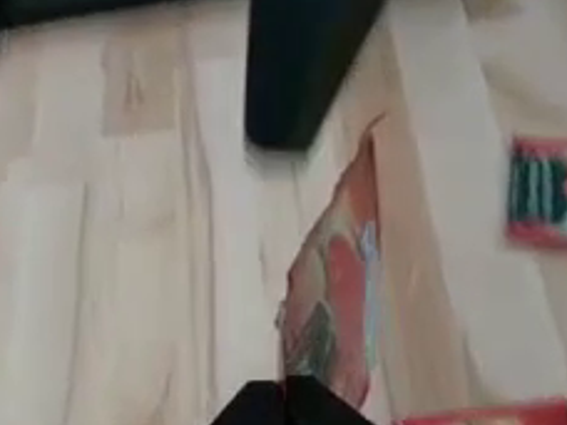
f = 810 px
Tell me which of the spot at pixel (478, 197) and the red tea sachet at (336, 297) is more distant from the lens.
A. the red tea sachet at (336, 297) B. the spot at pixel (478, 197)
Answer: B.
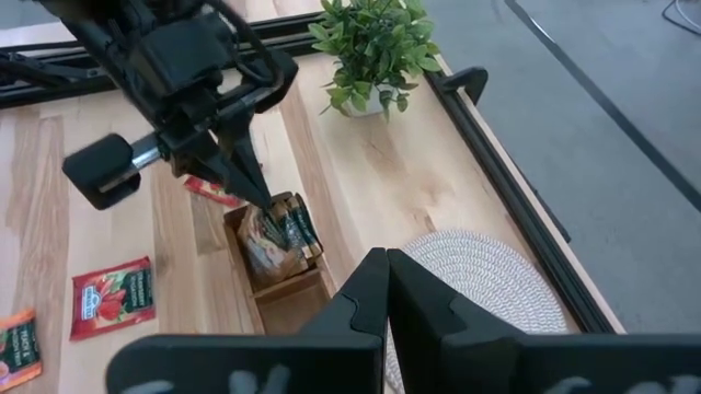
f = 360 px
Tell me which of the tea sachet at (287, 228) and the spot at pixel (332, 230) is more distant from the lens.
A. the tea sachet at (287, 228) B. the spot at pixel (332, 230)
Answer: B.
